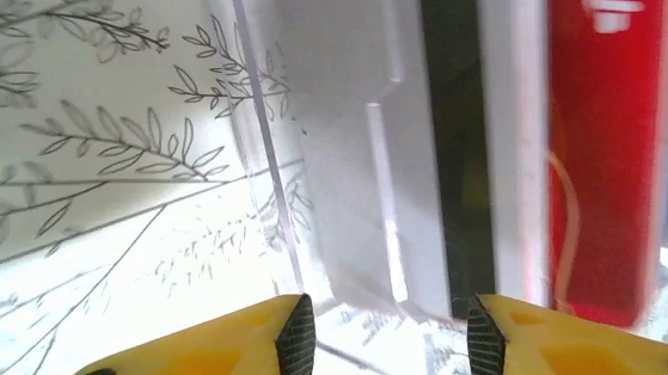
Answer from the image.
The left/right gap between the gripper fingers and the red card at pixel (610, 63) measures 4 cm to the right.
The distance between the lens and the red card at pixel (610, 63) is 9 cm.
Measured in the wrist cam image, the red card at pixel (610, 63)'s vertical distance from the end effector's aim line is 5 cm up.
